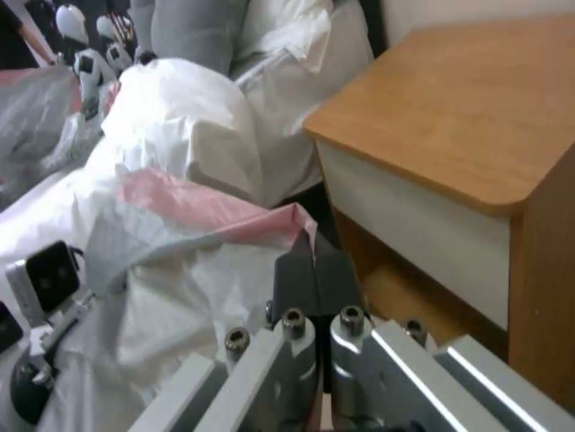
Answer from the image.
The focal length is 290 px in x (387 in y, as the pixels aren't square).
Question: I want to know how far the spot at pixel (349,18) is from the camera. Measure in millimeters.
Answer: 672 millimeters

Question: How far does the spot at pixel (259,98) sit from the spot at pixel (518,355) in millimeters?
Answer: 525 millimeters

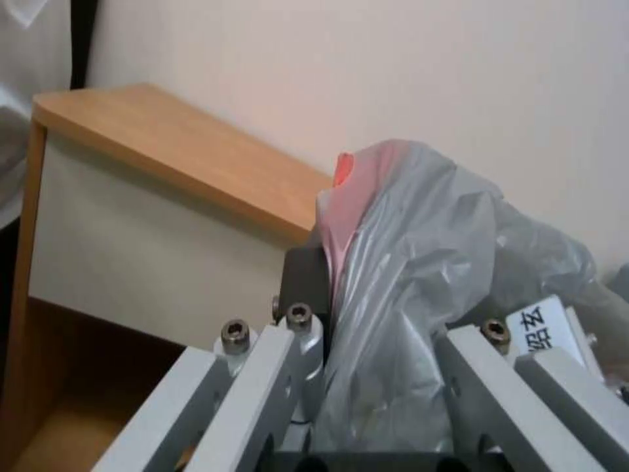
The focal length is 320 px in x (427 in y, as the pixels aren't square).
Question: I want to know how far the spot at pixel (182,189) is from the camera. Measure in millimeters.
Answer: 314 millimeters

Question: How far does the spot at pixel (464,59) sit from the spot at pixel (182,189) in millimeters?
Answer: 600 millimeters

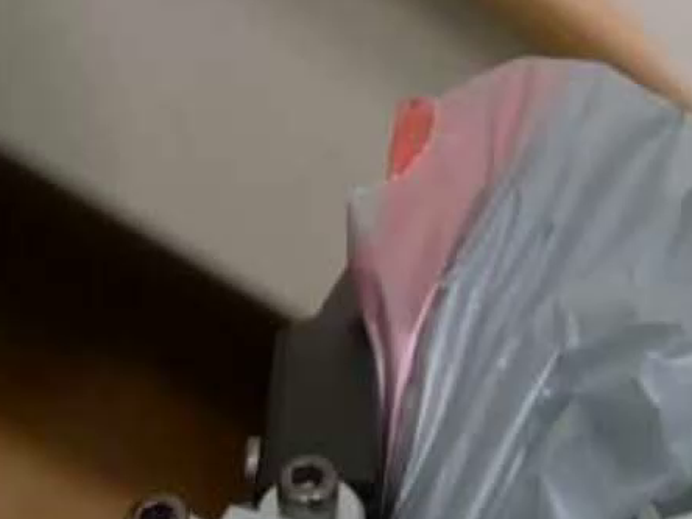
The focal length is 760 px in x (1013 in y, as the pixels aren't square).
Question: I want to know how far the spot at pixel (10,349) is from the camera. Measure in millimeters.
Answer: 549 millimeters

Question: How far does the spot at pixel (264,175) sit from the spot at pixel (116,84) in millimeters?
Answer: 67 millimeters

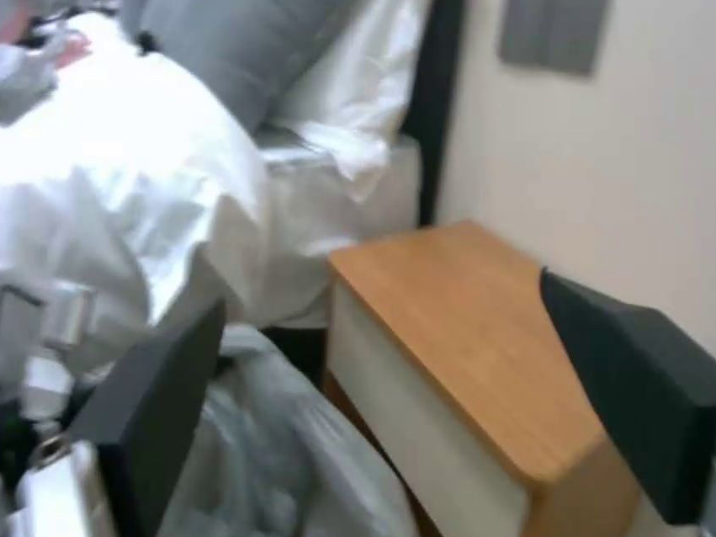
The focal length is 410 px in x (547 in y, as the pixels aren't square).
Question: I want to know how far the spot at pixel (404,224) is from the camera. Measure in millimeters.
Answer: 838 millimeters

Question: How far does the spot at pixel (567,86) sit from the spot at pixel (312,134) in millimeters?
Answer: 416 millimeters

